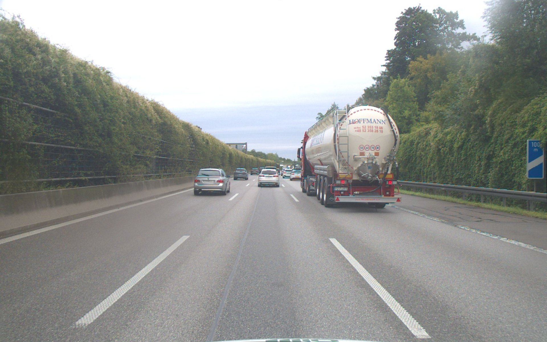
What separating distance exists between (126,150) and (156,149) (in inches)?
239

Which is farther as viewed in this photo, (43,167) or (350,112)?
(350,112)

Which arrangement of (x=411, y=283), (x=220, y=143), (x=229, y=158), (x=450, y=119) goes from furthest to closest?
(x=229, y=158) → (x=220, y=143) → (x=450, y=119) → (x=411, y=283)

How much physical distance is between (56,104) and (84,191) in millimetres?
2752

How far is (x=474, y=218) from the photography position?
47.8ft

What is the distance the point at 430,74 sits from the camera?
56.8m

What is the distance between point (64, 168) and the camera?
49.3ft

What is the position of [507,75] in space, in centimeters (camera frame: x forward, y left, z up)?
(2337, -1165, 446)

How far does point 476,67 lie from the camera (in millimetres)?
22974

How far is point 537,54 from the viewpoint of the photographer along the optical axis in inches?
822

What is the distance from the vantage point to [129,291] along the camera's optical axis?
5.75 m

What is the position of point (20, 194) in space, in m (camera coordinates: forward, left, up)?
(11.06, 6.20, -0.60)

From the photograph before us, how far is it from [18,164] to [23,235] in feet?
10.8

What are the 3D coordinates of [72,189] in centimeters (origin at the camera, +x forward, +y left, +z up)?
(1396, 623, -63)

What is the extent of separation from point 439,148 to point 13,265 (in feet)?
90.0

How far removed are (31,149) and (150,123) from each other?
11838 mm

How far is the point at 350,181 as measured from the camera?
15.9 m

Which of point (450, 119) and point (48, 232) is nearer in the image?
point (48, 232)

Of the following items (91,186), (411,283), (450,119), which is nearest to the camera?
(411,283)

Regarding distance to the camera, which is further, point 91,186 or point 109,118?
point 109,118

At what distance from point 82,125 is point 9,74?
5222mm

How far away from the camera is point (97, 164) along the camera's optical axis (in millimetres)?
17669

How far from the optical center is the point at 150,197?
22311 millimetres
